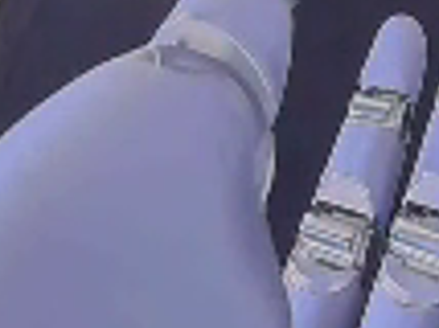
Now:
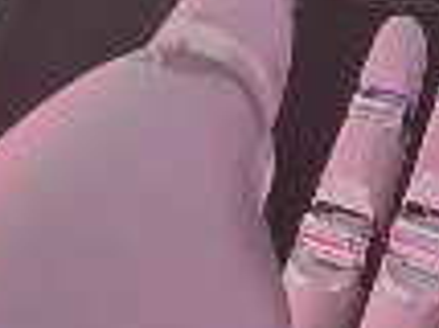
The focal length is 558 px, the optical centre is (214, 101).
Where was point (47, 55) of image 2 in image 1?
[68, 35]
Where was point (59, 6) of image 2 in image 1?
out of view
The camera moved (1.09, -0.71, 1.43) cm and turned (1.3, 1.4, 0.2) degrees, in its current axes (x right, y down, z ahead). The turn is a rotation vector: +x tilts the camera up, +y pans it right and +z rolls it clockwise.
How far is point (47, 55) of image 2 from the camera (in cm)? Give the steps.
Same point in image 1: (68, 35)
Lens distortion: too large to triangulate
Estimated depth ~ 105.7 cm
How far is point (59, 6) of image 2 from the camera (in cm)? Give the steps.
Same point in image 1: out of view, so can't triangulate
Estimated depth ~ 108.5 cm
